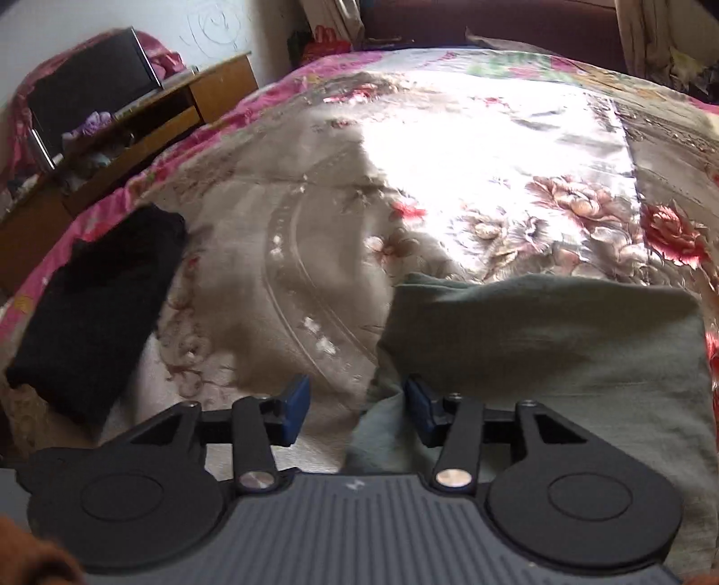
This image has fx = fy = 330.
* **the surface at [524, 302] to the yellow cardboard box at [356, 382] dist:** yellow cardboard box not visible
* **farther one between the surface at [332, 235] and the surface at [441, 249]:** the surface at [332, 235]
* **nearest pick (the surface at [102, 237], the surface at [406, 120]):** the surface at [102, 237]
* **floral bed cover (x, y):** [450, 149]
